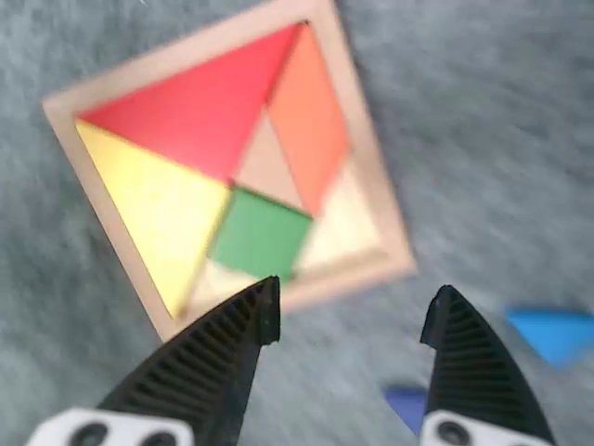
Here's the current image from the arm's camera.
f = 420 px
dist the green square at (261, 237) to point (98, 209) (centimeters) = 7.1
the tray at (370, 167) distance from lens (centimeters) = 16.9
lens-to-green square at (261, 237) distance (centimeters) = 18.1
